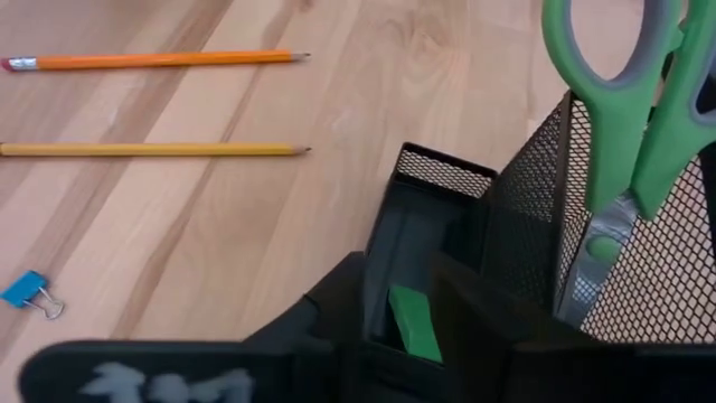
Between the tiny blue binder clip and the green eraser at (408, 301), the closer to the fingers is the green eraser.
